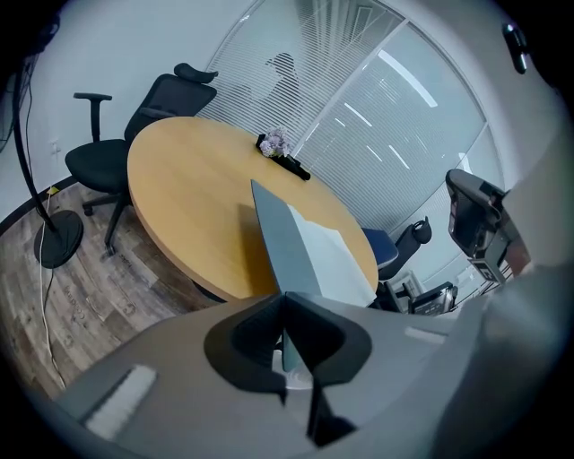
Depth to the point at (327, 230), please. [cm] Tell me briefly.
Looks like 32.6 centimetres.
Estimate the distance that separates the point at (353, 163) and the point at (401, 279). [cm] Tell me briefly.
143.0 centimetres or so.
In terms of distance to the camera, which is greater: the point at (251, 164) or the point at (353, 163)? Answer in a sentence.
The point at (353, 163) is deeper.
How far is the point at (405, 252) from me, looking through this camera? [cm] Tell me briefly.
About 89.3 centimetres from the camera.
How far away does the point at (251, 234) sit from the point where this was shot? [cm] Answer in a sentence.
That's 18.7 centimetres.
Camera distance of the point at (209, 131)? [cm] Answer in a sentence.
The point at (209, 131) sits about 38.4 centimetres away.
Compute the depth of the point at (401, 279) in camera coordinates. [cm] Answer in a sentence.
It's roughly 121.2 centimetres from the lens.
